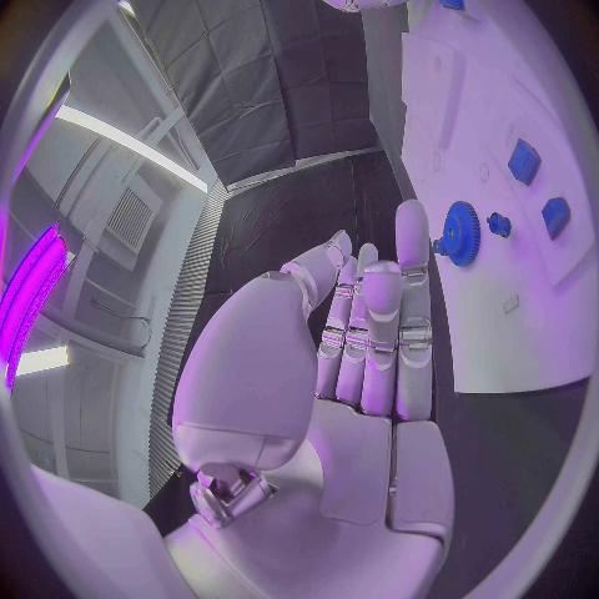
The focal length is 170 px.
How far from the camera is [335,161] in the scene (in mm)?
993

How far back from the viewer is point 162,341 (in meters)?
1.021

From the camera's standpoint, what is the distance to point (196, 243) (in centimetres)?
126.5

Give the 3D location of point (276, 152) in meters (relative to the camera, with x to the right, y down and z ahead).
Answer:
(-0.186, -0.852, 1.041)

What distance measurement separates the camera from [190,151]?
1737 millimetres

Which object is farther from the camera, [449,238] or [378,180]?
[378,180]

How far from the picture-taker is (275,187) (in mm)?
1122

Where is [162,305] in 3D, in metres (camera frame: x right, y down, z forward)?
(-1.158, 0.032, 1.128)

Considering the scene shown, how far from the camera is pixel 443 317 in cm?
19.9

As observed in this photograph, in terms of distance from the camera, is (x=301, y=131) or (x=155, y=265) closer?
(x=301, y=131)

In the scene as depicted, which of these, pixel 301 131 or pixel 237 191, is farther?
pixel 237 191

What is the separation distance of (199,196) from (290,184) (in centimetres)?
115.0

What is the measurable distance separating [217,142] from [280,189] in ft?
1.818

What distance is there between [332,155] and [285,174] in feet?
1.206

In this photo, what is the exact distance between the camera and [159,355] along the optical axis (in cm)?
99.0

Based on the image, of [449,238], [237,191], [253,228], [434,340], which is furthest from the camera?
[237,191]

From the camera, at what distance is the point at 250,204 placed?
3.816ft

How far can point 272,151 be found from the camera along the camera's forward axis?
3.392 feet

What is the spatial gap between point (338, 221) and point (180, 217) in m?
1.665

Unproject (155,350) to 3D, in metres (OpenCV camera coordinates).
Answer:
(-1.158, 0.314, 1.017)

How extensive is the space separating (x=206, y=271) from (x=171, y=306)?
1.327 ft

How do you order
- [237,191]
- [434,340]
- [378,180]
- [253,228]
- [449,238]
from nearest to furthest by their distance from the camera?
[449,238] → [434,340] → [378,180] → [253,228] → [237,191]

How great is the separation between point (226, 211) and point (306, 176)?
696mm
